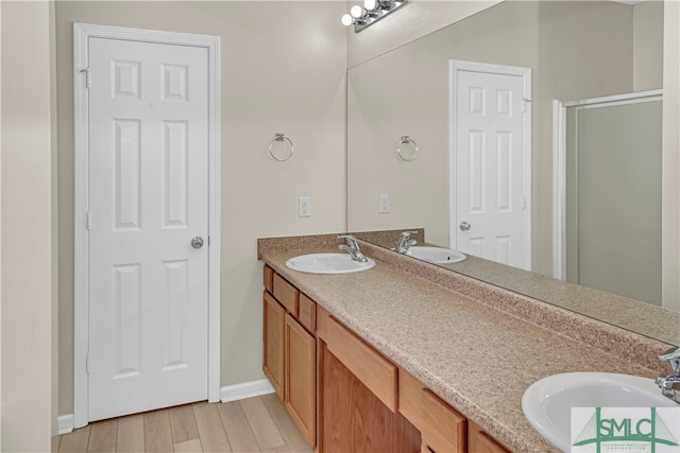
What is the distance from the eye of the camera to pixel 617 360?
4.31 ft

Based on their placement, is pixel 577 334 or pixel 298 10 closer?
pixel 577 334

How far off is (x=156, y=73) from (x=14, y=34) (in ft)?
5.82

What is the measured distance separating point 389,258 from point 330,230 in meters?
0.57

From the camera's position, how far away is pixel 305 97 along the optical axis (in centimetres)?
293

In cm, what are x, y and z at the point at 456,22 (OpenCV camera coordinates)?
(49, -86, 211)

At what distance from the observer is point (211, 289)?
2793 millimetres

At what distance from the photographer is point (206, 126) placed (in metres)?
2.72

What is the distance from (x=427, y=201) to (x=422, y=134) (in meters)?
0.33

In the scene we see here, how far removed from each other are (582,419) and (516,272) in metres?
0.84

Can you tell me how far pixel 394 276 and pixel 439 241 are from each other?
0.27 meters

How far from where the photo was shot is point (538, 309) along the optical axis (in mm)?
1600

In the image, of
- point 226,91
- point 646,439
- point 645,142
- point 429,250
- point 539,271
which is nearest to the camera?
point 646,439

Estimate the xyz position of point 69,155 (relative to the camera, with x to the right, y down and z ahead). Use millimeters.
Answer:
(-1331, -350, 2449)

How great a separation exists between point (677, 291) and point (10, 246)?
1.54 metres

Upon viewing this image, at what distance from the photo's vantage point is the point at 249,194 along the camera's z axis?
9.31 ft

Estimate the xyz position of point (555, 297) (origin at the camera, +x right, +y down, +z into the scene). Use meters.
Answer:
(0.68, 0.23, 1.58)

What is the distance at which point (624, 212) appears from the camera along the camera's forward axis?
142 cm

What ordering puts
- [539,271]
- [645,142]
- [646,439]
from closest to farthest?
[646,439] < [645,142] < [539,271]

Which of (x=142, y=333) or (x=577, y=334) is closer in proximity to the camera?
(x=577, y=334)

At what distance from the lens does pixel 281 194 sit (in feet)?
9.55

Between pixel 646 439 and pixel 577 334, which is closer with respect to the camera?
pixel 646 439

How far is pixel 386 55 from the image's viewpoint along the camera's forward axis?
8.68 feet
